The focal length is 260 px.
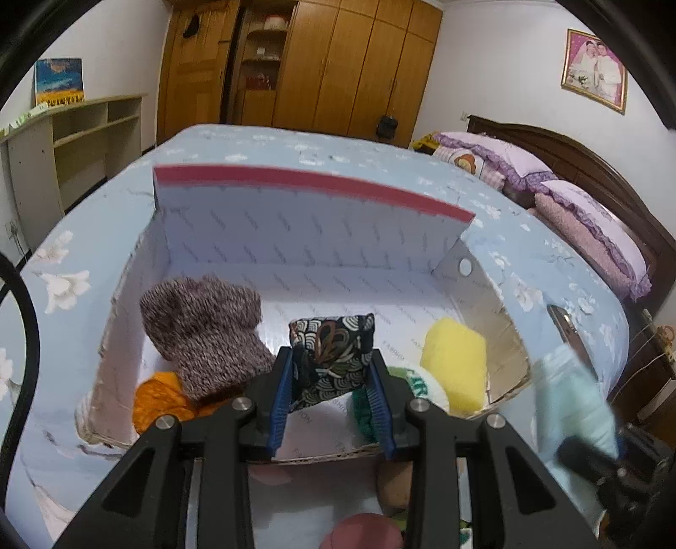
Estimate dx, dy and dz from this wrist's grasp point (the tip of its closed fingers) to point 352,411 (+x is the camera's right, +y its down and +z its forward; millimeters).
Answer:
(17, 44, 22)

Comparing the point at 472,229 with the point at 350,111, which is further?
the point at 350,111

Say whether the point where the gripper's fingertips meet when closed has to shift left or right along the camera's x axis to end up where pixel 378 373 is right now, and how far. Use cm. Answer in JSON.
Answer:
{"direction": "right", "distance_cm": 2.0}

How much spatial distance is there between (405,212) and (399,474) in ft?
0.634

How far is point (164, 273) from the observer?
0.187 meters

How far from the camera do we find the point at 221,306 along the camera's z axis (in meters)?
0.129

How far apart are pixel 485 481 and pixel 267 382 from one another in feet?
0.267

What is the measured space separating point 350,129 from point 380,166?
7.232 feet

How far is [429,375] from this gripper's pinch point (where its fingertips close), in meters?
0.075

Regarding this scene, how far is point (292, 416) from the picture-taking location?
0.143 meters

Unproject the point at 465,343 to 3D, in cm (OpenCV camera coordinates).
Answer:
(11.1, 4.4, 18.3)

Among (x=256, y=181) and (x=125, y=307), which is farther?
(x=256, y=181)

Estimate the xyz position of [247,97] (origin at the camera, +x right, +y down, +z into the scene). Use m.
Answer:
(-0.838, -2.026, 2.105)

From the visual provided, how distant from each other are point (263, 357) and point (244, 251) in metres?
0.109

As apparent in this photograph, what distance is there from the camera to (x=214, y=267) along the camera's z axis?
0.686 ft

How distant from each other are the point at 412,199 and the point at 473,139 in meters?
1.457

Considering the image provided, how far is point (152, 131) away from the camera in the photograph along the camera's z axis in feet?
7.099

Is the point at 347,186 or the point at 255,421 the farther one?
the point at 347,186

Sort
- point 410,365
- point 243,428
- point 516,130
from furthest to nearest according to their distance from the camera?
point 516,130 → point 410,365 → point 243,428

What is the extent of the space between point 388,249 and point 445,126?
107.98 inches

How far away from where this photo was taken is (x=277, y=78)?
2.138 m

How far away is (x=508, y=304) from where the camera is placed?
279 mm

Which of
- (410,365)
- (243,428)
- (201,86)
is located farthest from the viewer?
(201,86)

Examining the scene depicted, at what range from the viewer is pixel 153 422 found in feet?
0.200

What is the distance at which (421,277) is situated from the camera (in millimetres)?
268

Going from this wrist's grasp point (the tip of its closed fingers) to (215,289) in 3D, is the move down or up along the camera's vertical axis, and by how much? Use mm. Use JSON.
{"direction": "up", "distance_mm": 34}

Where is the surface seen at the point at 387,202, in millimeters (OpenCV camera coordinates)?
(49, -69, 196)
